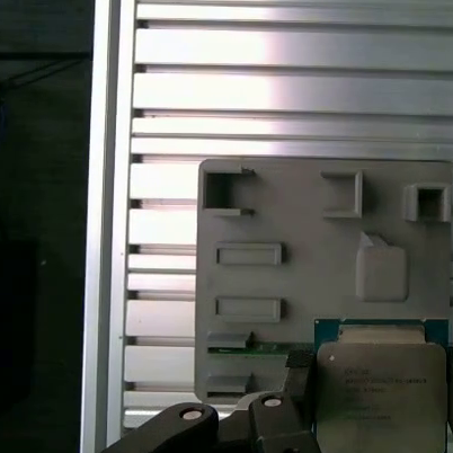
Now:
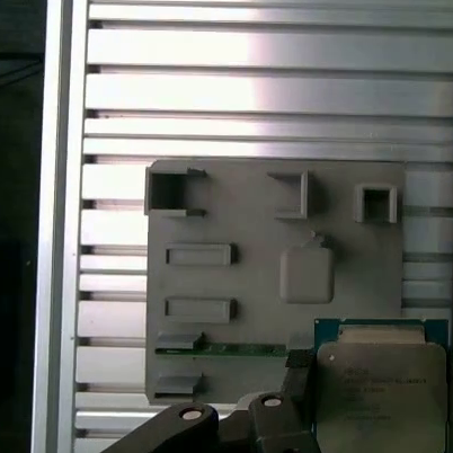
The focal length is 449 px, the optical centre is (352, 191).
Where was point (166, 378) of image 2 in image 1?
[215, 377]
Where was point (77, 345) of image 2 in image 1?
[125, 344]
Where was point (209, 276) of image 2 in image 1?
[258, 275]
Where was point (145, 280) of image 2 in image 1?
[194, 279]
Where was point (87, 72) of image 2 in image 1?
[134, 72]
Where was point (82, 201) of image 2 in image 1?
[130, 200]
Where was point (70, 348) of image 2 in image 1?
[118, 347]
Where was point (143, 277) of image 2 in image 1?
[192, 277]
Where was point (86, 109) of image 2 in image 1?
[133, 109]
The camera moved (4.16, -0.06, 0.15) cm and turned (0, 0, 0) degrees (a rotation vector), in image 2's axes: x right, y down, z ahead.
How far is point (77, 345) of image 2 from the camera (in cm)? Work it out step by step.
In image 1: (125, 344)
Lens distortion: too large to triangulate
Depth: about 38.5 cm
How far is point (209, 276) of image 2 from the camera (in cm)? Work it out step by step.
In image 1: (258, 275)
Lens distortion: small
With the camera's turn undone = (258, 275) rotated by (0, 0, 0) degrees = (258, 275)
Disparity in x = 258 - 209 = 49 px
Pixels from centre = 258 - 352 = -94 px
Depth = (focal length * move right - pixels from centre * move ahead) / disparity = (449 * 4.16 - (-94) * 0.15) / 49 = (1867.84 - (-14.1)) / 49 = 1881.94 / 49 = 38.4 cm
